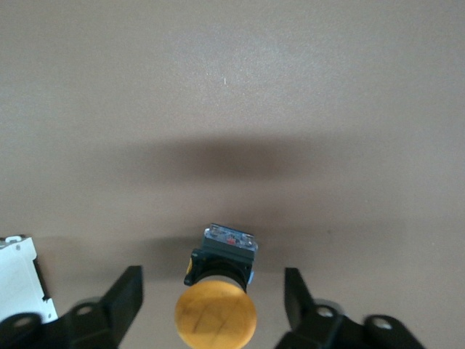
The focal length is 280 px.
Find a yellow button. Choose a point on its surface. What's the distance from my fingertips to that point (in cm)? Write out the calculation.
Where the fingertips would meet: pixel (215, 278), depth ≈ 16.4 cm
Yellow button: pixel (215, 316), depth ≈ 12.9 cm
Forward = object depth − fingertip depth = 12.9 − 16.4 = -3.5 cm
Right of the fingertips ≈ 0.2 cm
Down from the fingertips ≈ 0.5 cm
Total distance = √(forward² + right² + down²) = √((-3.5)² + 0.2² + 0.5²) = 3.5 cm
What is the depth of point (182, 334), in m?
0.131
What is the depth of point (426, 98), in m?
0.178
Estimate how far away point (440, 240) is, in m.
0.196
